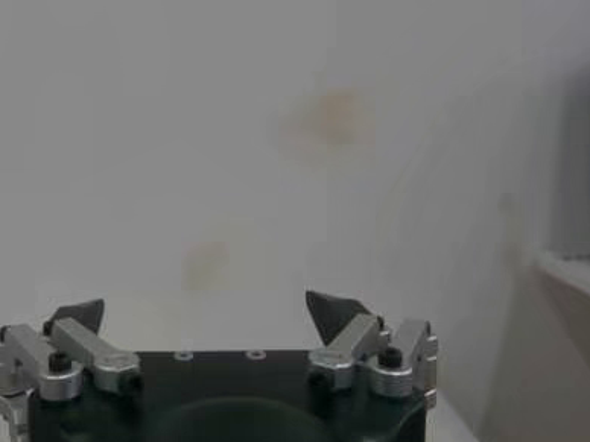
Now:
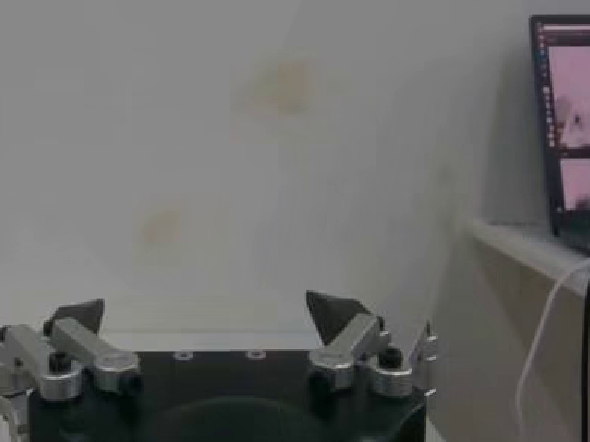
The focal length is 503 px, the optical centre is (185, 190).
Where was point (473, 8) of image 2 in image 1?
[535, 29]
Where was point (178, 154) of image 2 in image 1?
[223, 190]
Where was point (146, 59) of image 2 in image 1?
[189, 94]
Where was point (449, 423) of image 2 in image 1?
out of view
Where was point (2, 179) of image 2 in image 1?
[43, 219]
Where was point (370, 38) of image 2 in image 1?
[423, 65]
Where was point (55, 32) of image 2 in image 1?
[96, 69]
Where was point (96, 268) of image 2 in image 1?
[139, 308]
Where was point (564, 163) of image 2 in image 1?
out of view
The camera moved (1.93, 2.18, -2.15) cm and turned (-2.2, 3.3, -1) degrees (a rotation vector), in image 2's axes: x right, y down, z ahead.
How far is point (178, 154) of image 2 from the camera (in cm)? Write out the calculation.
In image 1: (223, 190)
Lens distortion: small
Without the rotation = (223, 190) rotated by (2.2, -3.3, 1) degrees = (194, 171)
Shift in y = 171 - 154 = 17 px
Pixels from centre = 171 - 190 = -19 px
Depth = (focal length × move down - pixels from centre × move ahead) / shift = (503 × 2.18 - (-19) × (-2.15)) / 17 = (1096.54 - 40.85) / 17 = 1055.69 / 17 = 62.1 cm
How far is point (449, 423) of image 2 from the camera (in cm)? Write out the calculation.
In image 1: out of view, so can't triangulate
Depth by eye ≈ 72.2 cm
